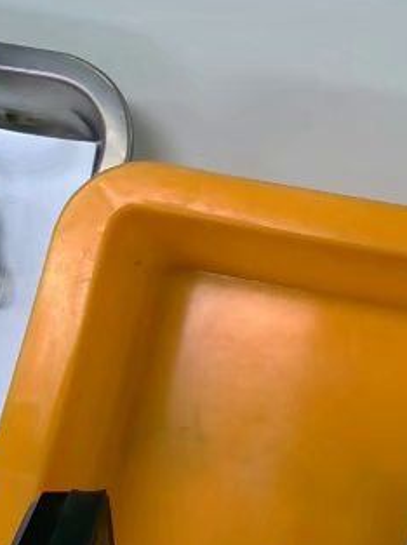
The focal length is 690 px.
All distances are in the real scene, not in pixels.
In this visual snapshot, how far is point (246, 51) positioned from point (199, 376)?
13.8cm

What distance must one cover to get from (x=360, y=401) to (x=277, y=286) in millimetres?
52

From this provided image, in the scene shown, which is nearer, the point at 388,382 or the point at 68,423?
the point at 68,423

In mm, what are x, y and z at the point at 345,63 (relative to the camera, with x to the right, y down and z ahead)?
(60, -89, 281)

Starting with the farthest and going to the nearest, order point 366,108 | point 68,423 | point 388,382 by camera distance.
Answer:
point 366,108 > point 388,382 > point 68,423

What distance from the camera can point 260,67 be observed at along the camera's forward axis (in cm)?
28.6

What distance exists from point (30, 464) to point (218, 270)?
0.099 meters

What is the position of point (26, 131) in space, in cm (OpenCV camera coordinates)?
(-7.5, -6.0, 29.4)

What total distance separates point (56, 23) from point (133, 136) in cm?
8.4

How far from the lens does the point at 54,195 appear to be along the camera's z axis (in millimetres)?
287

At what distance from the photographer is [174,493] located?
25.6cm

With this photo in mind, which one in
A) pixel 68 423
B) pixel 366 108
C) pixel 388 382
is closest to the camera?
pixel 68 423

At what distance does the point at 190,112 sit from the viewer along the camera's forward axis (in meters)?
0.287

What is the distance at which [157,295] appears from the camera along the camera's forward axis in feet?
0.875

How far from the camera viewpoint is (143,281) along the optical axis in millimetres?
250

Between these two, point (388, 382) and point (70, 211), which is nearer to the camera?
point (70, 211)

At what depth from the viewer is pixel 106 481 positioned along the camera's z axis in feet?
0.826

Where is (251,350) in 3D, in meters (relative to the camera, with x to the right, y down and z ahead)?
(0.018, 0.029, 0.261)

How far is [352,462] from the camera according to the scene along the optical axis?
24.8cm

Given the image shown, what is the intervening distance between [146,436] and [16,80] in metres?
0.149

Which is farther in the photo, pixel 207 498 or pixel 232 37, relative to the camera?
pixel 232 37

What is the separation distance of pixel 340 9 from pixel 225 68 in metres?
0.058

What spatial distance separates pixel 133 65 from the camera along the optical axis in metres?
0.296
